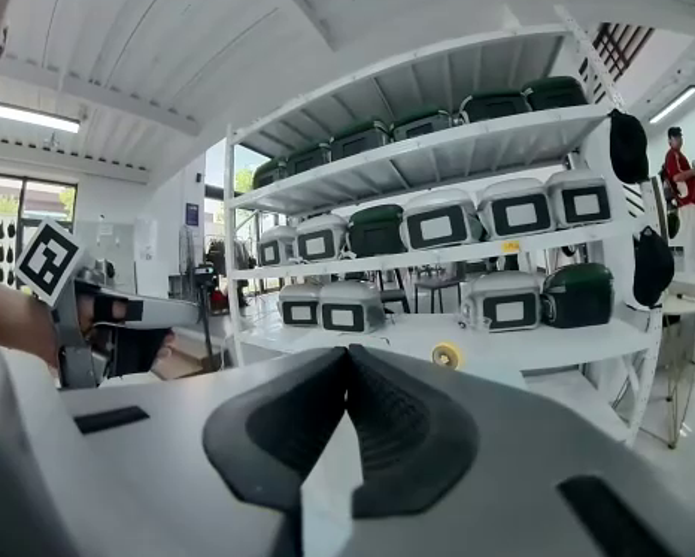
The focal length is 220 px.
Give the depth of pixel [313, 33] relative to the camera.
42.1 in.
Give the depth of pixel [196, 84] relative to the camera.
58.9 in.
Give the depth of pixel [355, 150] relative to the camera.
36.8 in.
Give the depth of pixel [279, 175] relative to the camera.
47.2 in.
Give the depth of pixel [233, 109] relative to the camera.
76.8 in.
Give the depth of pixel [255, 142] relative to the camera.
50.0 in.
